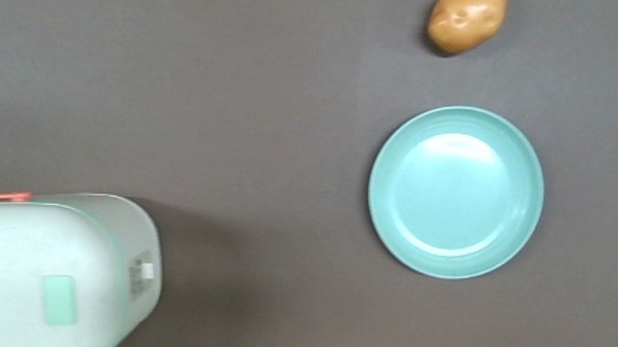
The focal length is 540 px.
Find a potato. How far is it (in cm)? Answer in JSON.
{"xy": [467, 16], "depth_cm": 56.7}
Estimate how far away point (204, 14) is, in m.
0.615
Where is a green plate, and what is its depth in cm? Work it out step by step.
Pixel: (458, 179)
Endpoints: (370, 193), (542, 193)
Apparent size = 542 - 370 = 172 px
Real size ≈ 19.8 cm
Depth = focal length × real size / apparent size = 540 × 19.8 / 172 = 62.2 cm
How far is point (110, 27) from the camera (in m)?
0.615
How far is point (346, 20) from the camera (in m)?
0.617
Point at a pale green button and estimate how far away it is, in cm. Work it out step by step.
Pixel: (58, 287)
Endpoints: (60, 276), (60, 325)
Apparent size = 325 - 276 = 49 px
Real size ≈ 4.4 cm
Depth = focal length × real size / apparent size = 540 × 4.4 / 49 = 48.5 cm
